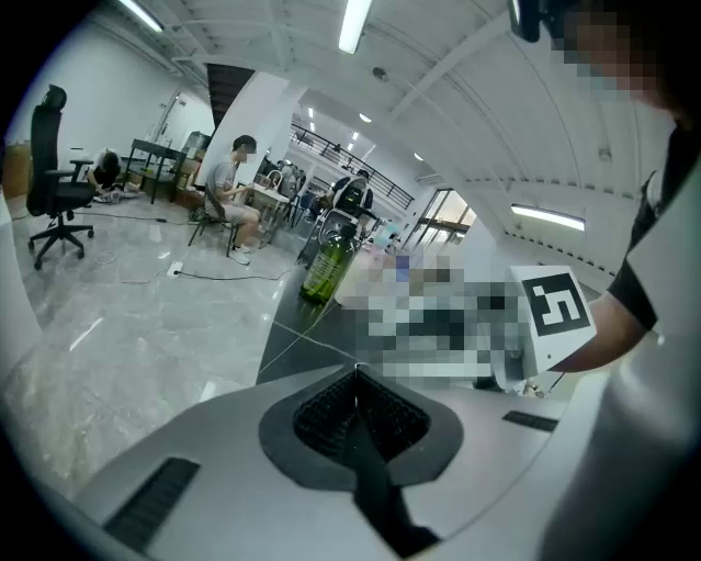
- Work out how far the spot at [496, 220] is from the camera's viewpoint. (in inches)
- 119.4 inches.
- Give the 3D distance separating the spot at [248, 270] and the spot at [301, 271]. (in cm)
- 160.2 centimeters.
